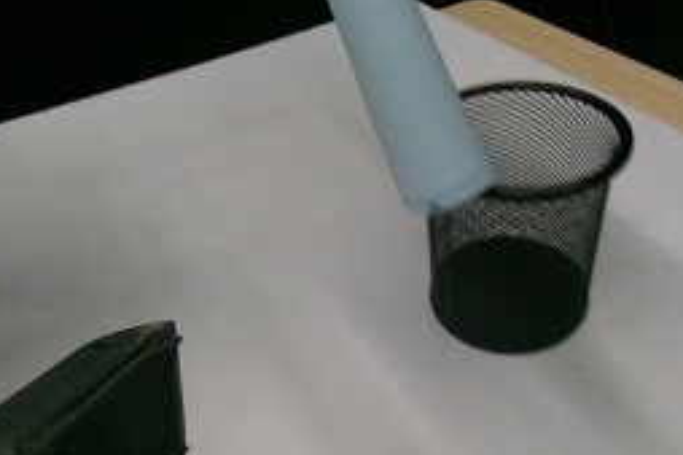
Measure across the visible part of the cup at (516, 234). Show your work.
True size ≈ 12.8 cm
Edge pixels: (486, 349), (556, 84)
Apparent size = √((556 - 486)² + (349 - 84)²) = 274 px
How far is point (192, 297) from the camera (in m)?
0.33
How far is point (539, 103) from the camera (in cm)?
27.4
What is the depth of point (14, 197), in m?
0.41
